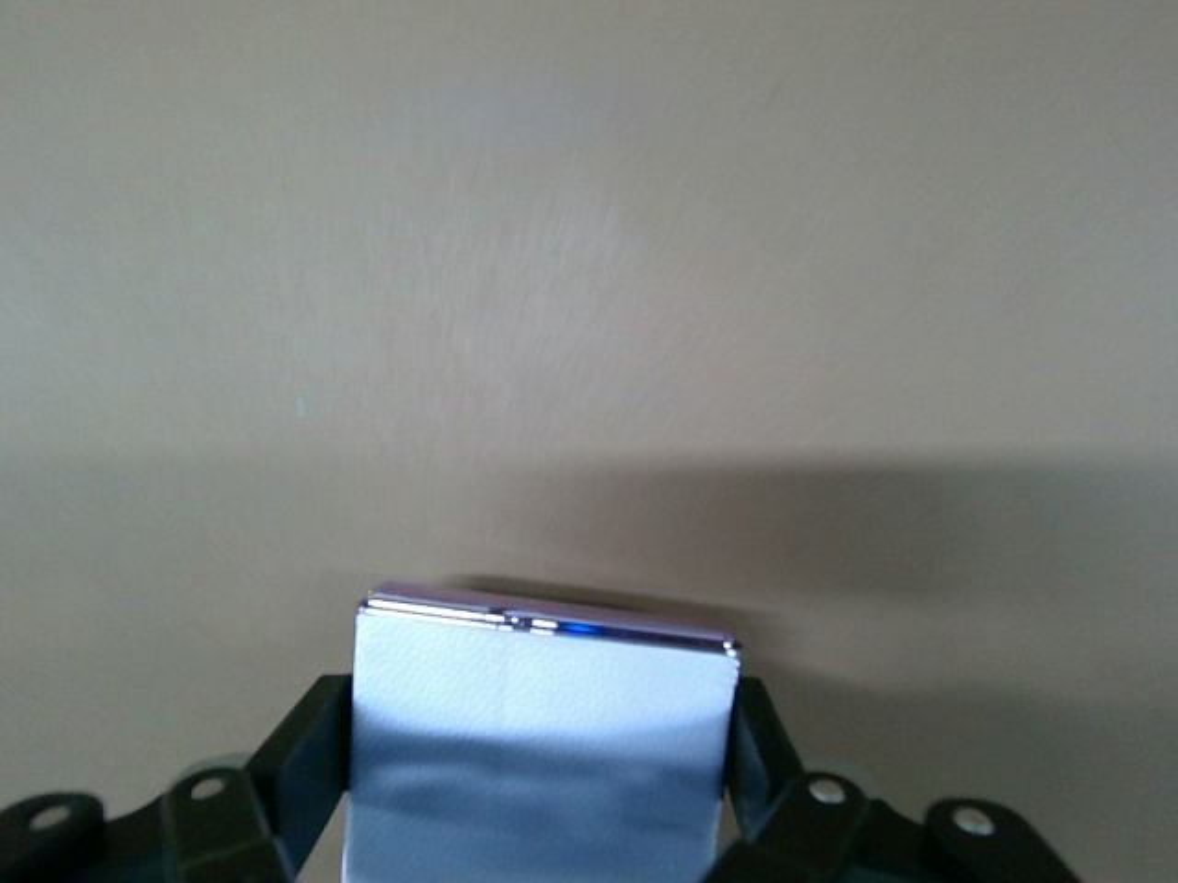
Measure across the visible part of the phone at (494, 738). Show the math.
Physical size ≈ 7.0 cm
Opposite edges: (354, 732), (723, 750)
Size in the image = sqrt((723 - 354)^2 + (750 - 732)^2) = 369 px
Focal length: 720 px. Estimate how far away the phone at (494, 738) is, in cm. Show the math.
Distance = focal length * physical size / size in the image = 720 * 7.0 / 369 = 13.7 cm
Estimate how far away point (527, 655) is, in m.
0.131
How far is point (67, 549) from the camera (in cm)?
18.3
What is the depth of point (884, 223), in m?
0.153
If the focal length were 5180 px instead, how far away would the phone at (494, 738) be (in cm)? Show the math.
Distance = focal length * physical size / size in the image = 5180 * 7.0 / 369 = 98.3 cm
